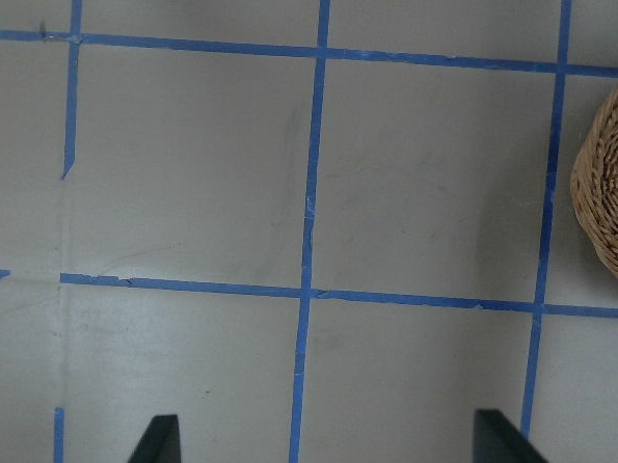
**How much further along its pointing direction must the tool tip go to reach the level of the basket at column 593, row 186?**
approximately 26 cm

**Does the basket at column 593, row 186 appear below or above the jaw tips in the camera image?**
above

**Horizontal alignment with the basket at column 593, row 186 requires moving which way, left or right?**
right

